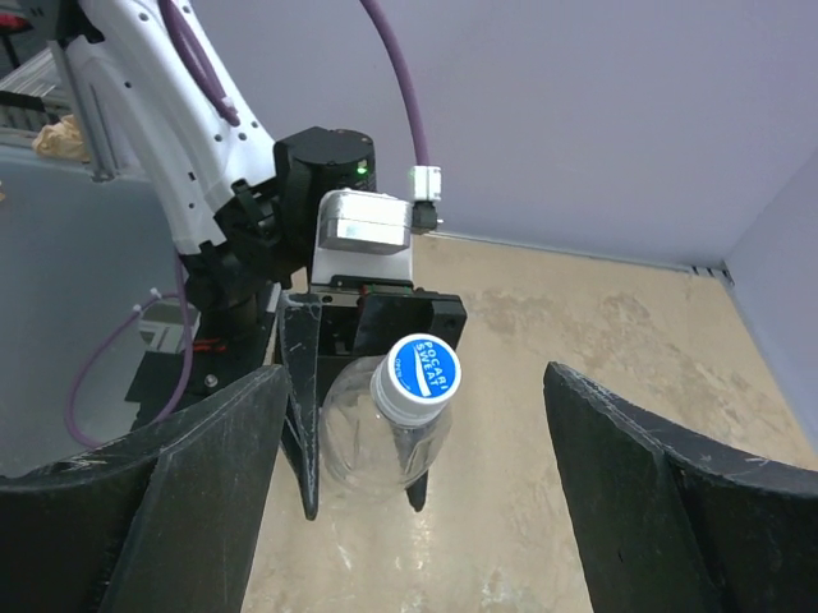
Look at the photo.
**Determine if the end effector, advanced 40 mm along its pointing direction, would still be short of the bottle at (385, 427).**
nope

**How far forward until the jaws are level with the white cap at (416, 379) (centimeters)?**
~1.8 cm

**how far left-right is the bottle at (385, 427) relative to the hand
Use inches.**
left: 0.5 in

